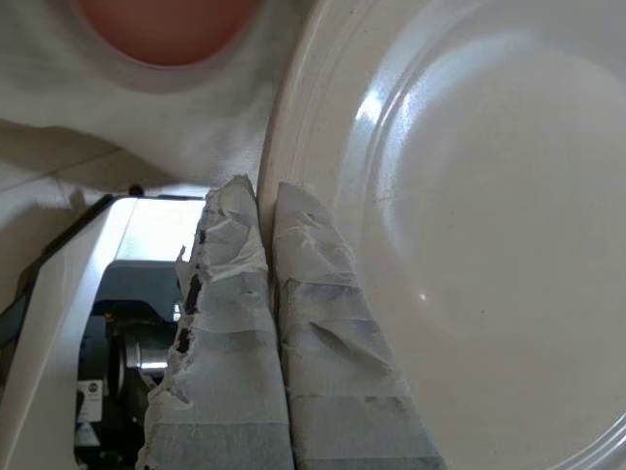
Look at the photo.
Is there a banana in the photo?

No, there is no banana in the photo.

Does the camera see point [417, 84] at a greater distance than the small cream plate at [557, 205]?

no

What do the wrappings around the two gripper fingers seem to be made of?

Pale grey or white tape

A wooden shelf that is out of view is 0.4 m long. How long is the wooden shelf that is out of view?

The wooden shelf is 0.4 m long.

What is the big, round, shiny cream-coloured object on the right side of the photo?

A plate

